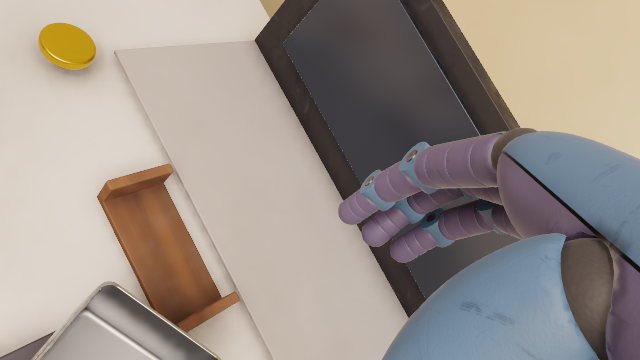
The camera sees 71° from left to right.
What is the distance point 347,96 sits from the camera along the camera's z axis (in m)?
0.64

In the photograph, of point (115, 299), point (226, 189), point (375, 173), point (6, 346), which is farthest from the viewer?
point (226, 189)

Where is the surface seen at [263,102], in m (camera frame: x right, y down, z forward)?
(-0.089, -0.122, 0.703)

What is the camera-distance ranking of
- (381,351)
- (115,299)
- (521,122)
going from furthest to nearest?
(521,122) → (381,351) → (115,299)

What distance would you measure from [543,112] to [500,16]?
0.653 ft

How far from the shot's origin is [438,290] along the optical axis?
95mm

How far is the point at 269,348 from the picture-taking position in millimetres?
537

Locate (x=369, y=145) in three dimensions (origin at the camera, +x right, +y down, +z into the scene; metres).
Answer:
(0.071, -0.050, 0.641)

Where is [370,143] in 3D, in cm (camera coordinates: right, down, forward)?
(7.2, -5.2, 63.9)

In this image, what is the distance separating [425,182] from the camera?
0.17 metres

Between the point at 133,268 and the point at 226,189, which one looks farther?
the point at 226,189

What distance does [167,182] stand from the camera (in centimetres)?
56.0

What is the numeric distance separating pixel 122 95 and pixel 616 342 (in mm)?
602

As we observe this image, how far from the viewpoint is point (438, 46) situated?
1.783ft

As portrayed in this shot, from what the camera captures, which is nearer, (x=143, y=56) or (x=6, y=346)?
(x=6, y=346)

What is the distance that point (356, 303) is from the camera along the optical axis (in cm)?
64.7

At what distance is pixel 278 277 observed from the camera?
1.922 feet

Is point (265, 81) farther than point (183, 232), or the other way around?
point (265, 81)

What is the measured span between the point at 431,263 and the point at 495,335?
22.43 inches

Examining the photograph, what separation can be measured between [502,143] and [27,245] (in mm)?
469

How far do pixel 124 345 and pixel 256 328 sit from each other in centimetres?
17.0

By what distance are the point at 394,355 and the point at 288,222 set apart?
54.4cm

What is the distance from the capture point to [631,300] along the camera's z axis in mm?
67
